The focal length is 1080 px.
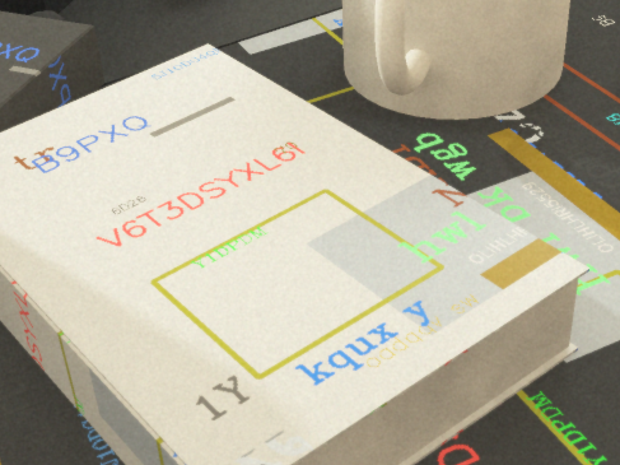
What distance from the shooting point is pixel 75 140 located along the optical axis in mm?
362

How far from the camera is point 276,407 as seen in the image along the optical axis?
0.865ft

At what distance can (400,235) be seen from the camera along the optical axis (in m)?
0.31

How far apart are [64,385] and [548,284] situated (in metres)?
0.14

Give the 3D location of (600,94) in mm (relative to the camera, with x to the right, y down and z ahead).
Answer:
(112, -53, 427)

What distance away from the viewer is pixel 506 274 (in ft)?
0.98

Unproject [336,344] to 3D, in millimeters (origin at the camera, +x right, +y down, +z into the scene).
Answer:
(7, 29, 280)

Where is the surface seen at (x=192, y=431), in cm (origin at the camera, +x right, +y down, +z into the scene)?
(-2.8, 4.8, 25.8)

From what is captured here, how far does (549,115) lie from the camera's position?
417mm

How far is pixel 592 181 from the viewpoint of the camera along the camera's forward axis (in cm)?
38.3

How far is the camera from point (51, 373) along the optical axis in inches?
12.37

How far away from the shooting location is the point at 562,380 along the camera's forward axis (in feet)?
1.02

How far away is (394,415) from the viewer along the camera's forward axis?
0.897ft
